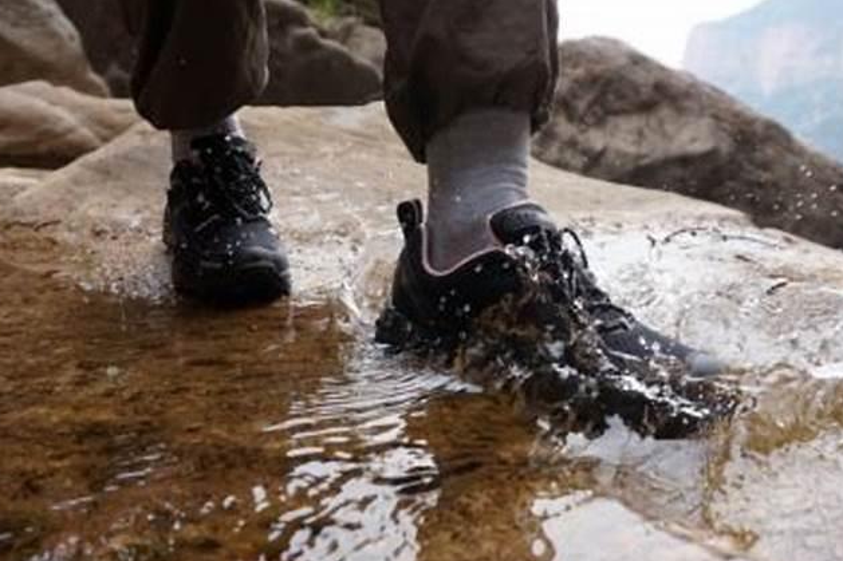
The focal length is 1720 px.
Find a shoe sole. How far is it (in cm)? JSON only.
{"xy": [231, 281], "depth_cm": 148.2}
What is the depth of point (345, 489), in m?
1.032
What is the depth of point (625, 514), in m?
1.005
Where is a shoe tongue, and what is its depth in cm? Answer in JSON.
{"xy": [520, 222], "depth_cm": 126.8}
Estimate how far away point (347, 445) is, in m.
1.101
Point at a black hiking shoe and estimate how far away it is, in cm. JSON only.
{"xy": [503, 279], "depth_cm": 124.0}
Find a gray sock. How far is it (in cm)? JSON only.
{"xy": [475, 181], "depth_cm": 130.7}
